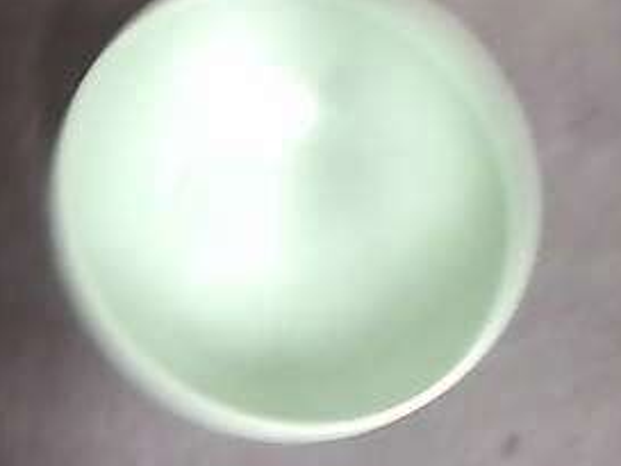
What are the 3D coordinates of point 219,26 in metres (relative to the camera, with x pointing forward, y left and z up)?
(0.312, 0.028, 0.063)

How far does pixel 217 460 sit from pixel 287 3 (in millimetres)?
143

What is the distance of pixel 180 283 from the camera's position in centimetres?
32.1

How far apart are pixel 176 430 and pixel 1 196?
9.2 cm

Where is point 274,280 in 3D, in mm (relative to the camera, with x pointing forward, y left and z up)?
(334, 12, -15)

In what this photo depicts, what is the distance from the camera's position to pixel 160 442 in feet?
1.075

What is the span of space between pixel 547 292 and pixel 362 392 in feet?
0.307

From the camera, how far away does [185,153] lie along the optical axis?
0.330 metres

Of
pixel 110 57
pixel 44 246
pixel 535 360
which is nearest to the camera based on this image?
pixel 110 57

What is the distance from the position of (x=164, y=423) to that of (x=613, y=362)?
153mm

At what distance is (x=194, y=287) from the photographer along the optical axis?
32.4 centimetres

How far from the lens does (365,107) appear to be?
34.0 cm

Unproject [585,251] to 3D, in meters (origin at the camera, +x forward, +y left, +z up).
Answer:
(0.365, -0.098, -0.007)

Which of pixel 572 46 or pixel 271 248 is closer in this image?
pixel 271 248

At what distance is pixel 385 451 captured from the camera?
341 mm

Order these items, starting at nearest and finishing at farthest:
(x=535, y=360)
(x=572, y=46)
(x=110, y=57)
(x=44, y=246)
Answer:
(x=110, y=57), (x=44, y=246), (x=535, y=360), (x=572, y=46)

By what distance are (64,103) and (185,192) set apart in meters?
0.051

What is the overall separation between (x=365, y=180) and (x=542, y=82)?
0.085 meters

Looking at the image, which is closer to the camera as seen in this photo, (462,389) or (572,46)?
(462,389)

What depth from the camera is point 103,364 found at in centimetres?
32.9

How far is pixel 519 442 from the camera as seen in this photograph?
34.8 centimetres

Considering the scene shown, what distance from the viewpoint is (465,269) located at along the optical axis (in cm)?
31.8
